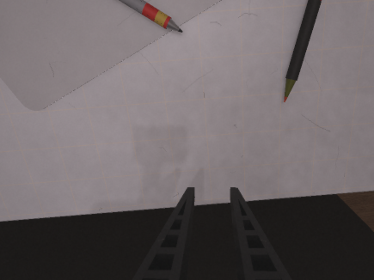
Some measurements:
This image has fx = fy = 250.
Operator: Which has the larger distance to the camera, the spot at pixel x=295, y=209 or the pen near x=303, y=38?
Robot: The spot at pixel x=295, y=209.
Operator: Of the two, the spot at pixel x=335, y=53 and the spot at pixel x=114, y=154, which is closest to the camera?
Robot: The spot at pixel x=335, y=53.
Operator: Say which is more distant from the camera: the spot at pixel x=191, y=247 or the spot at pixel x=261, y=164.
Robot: The spot at pixel x=191, y=247.
